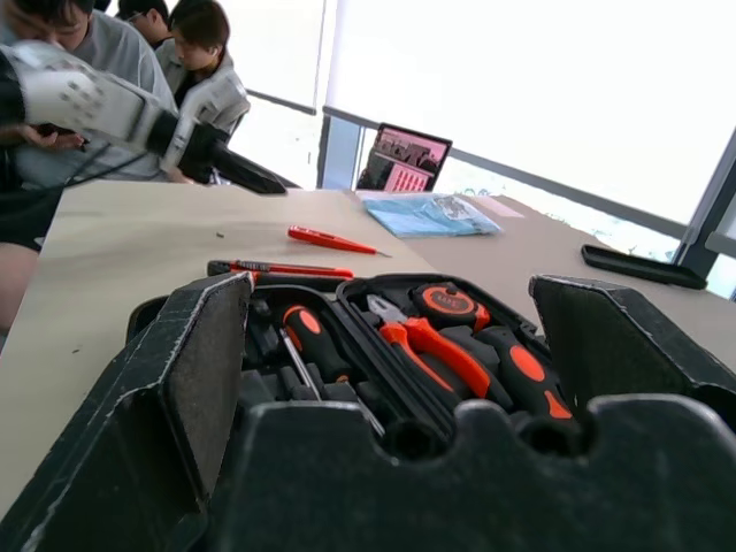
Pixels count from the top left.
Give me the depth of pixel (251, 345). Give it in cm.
About 30.9 centimetres
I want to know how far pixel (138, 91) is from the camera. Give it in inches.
About 15.6 inches
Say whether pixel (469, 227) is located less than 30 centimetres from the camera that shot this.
No
